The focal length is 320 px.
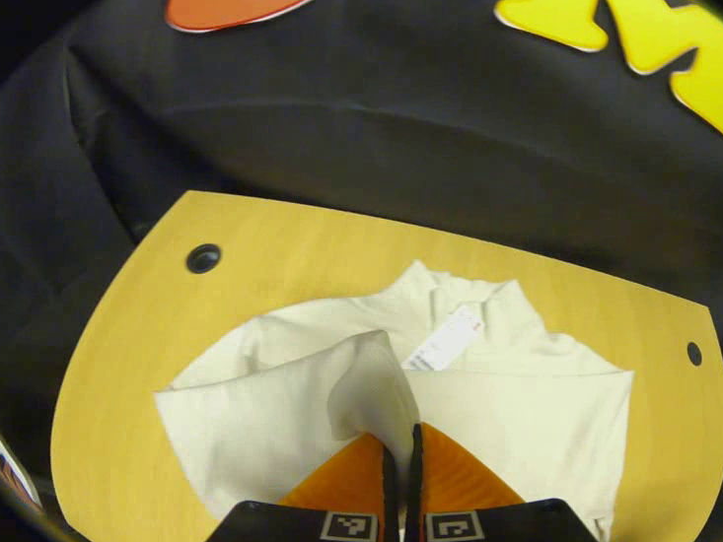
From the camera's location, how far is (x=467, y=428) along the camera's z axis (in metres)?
0.253

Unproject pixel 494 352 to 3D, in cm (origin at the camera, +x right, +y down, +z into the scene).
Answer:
(14.3, 10.0, 30.9)

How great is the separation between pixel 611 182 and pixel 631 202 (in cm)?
5.3

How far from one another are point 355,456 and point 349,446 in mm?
10

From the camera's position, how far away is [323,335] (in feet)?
1.066

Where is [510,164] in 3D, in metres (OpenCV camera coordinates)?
(0.165, -0.145, 0.316)

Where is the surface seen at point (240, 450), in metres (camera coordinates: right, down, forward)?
(-0.113, 0.170, 0.217)

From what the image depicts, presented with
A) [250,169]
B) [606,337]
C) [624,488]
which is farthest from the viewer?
[250,169]

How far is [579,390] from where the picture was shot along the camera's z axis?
26.6 centimetres

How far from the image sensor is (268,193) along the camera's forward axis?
45.4 centimetres

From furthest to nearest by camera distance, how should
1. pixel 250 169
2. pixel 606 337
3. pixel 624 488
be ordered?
pixel 250 169 > pixel 606 337 > pixel 624 488

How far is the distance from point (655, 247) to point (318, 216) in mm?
535

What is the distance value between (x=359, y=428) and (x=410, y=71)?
0.347 meters

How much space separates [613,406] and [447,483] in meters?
0.315

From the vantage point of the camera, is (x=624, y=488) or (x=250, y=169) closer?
(x=624, y=488)

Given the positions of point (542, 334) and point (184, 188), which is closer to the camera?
point (542, 334)

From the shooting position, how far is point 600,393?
25.8cm

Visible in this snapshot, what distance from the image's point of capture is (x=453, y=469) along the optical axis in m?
0.089

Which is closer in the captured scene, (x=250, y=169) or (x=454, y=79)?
(x=454, y=79)

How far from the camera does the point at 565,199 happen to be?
0.328 metres

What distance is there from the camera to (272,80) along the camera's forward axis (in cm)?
29.8

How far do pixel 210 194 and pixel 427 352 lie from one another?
455 mm

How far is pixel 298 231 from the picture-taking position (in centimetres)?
43.0
